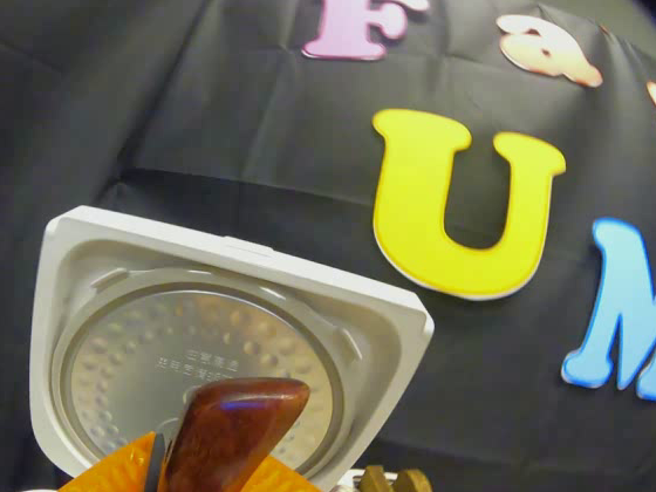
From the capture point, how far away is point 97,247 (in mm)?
160

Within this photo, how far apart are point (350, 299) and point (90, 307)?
0.134 metres

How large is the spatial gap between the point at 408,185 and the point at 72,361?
0.530 meters

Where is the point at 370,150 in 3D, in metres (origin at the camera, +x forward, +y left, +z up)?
(0.616, -0.081, 0.177)

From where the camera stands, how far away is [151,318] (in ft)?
0.570

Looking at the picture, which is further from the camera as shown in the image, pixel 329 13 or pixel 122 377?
pixel 329 13

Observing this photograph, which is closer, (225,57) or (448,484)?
(448,484)

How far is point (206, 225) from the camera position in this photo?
62.2cm

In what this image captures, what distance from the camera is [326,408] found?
19.7 cm

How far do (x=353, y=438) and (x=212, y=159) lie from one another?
596mm

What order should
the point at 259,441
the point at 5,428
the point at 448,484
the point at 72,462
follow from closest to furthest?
the point at 259,441
the point at 72,462
the point at 448,484
the point at 5,428

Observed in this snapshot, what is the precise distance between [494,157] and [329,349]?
537mm

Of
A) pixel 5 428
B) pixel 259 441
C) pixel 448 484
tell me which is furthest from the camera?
pixel 5 428

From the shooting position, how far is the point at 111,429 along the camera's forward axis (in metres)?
0.171

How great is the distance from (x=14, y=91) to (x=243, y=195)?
529 millimetres

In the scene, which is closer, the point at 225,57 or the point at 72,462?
the point at 72,462

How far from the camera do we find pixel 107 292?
0.544 ft

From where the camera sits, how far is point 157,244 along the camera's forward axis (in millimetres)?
163

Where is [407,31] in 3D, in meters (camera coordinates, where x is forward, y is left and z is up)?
(0.684, -0.224, 0.512)

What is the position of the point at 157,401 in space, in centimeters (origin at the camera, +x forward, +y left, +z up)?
(17.7, 8.9, -9.9)

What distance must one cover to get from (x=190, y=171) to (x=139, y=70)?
0.368 m

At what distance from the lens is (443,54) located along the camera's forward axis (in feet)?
2.147

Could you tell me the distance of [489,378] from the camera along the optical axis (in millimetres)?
498
